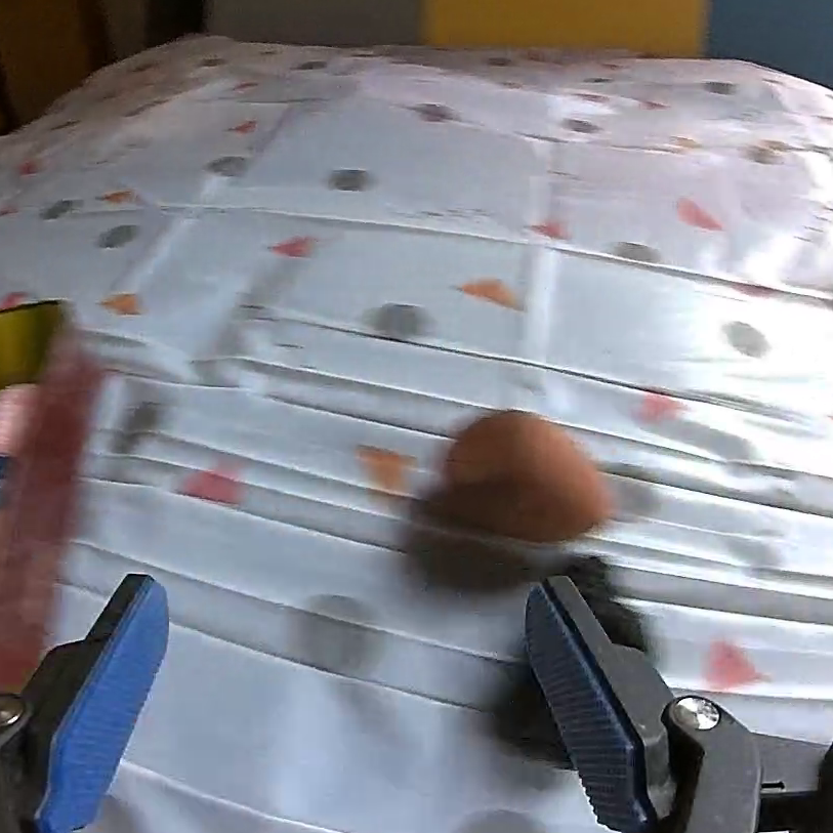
Would pulling the patterned cloth seen at (745, 391) to the right bring it closer to the centre of the photo?
Answer:
No.
Measuring sideways from the patterned cloth seen at (745, 391), which edge of the frame, right or left, could a ruler reach in the shortest distance?
Answer:
Right.
